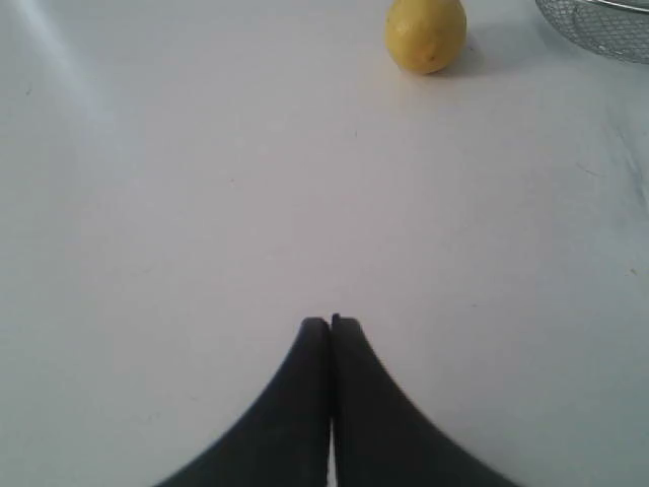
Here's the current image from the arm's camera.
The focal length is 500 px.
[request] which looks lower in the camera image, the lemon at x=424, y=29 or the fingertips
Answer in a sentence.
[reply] The fingertips are lower in the camera image.
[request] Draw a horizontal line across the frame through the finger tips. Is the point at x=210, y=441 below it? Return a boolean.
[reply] True.
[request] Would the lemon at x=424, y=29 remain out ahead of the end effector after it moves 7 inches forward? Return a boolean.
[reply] true
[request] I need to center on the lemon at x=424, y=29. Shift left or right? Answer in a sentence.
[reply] For alignment with the lemon at x=424, y=29, the direction of travel is right.
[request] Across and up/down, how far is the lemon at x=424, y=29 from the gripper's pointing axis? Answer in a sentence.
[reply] The in-plane displacement from the gripper axis to the lemon at x=424, y=29 amounts to 2.5 inches to the right and 2.9 inches up.
